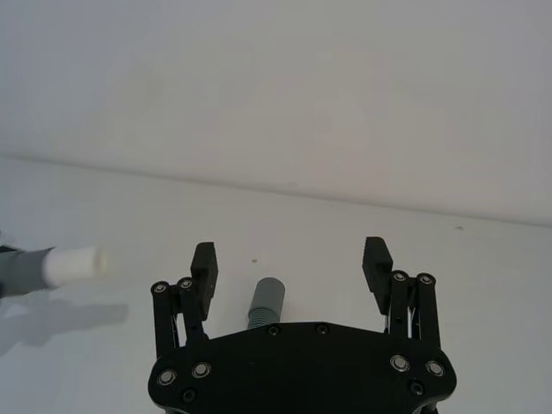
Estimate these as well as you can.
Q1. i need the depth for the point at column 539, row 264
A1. About 40.9 centimeters.

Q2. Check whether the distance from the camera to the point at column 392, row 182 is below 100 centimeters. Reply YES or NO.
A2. YES

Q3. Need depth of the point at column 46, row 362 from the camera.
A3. It's roughly 30.0 centimeters from the lens.

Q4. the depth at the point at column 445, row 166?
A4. 45.4 centimeters from the camera.

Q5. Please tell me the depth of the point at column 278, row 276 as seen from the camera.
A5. I'd estimate 39.7 centimeters.

